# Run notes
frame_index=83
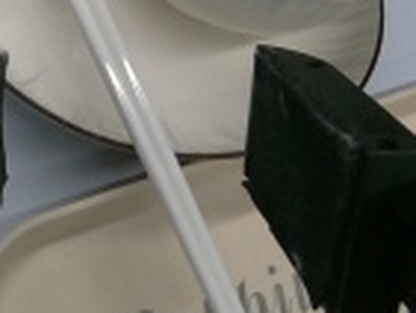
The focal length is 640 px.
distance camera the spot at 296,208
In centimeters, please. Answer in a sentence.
The depth is 9.9 cm.
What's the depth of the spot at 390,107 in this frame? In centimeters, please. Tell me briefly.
Around 27.1 cm.
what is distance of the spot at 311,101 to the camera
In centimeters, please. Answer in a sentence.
The spot at 311,101 sits about 9.4 cm away.
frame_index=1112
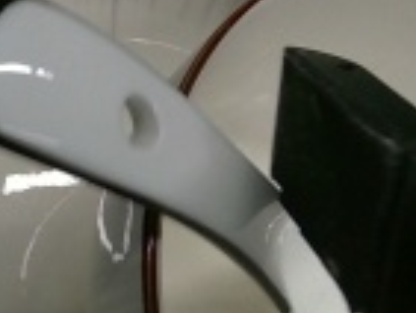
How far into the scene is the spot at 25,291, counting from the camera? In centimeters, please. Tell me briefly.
13.8 cm.
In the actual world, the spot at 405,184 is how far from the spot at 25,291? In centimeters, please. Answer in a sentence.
My estimate is 8.9 cm.
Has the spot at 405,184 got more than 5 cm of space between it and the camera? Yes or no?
Yes
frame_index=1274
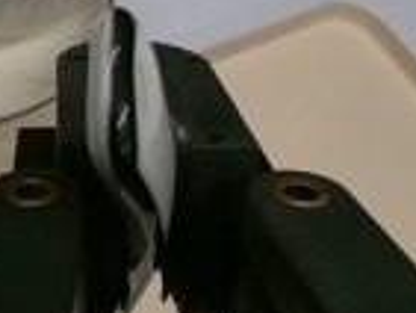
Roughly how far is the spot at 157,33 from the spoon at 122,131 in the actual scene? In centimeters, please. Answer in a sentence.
The distance is about 28.8 cm.
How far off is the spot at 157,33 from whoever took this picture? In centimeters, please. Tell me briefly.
Around 36.6 cm.
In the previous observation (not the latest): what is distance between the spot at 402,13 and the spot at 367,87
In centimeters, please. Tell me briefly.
Looks like 4.2 cm.
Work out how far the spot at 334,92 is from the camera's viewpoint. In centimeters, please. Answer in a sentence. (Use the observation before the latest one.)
It's 9.1 cm away.
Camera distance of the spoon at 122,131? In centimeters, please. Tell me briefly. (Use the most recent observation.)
8.6 cm, roughly.
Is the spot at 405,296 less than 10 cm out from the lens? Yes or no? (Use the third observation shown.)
Yes
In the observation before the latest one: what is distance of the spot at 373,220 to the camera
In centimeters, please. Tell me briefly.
8.4 cm, roughly.
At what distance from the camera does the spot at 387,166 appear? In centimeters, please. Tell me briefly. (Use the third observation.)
39.2 cm, roughly.
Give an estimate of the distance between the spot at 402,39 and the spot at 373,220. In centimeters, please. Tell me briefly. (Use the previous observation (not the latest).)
Just about 6.1 cm.
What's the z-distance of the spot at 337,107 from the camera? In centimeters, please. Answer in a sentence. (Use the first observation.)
I'd say 9.3 cm.
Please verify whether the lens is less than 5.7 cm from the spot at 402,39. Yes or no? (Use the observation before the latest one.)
No
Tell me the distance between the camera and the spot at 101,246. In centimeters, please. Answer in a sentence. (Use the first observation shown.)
I'd say 20.6 cm.
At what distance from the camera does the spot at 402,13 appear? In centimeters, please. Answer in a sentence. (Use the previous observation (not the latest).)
The spot at 402,13 sits about 12.9 cm away.
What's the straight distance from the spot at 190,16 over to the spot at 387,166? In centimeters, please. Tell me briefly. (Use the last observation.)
About 14.2 cm apart.
